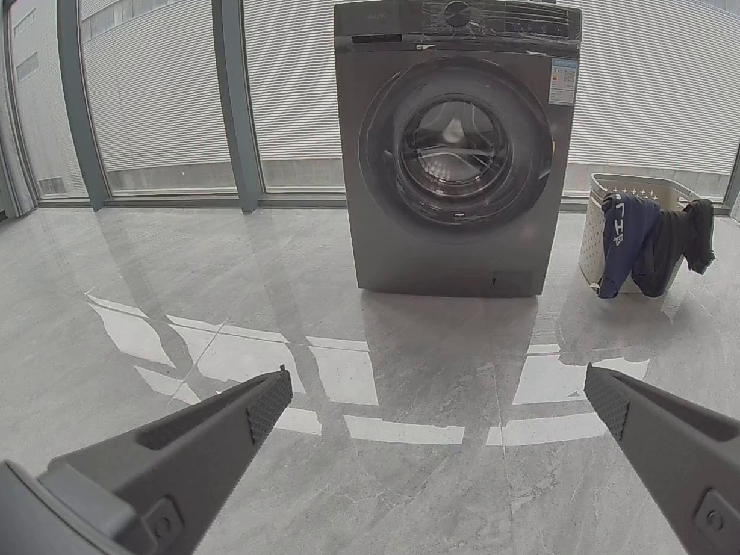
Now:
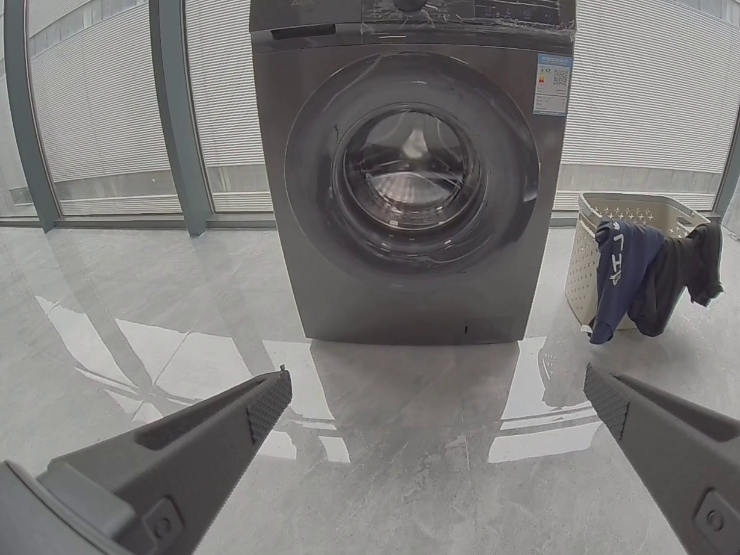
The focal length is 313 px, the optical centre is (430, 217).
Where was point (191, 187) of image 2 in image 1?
[246, 168]
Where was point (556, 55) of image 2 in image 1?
[566, 59]
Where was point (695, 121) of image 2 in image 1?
[704, 116]
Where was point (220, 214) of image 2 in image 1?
[271, 194]
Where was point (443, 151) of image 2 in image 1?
[476, 135]
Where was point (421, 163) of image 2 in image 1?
[459, 145]
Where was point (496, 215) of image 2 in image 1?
[519, 183]
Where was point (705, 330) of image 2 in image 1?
[705, 300]
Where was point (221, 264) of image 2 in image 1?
[275, 235]
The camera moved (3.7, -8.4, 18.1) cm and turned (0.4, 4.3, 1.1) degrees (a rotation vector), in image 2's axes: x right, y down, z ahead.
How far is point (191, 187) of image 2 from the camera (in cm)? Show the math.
In image 1: (246, 168)
Lens distortion: too large to triangulate
Depth by eye ~ 125.5 cm
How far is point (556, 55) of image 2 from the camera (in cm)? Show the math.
In image 1: (566, 59)
Lens distortion: too large to triangulate
Depth by eye ~ 49.9 cm
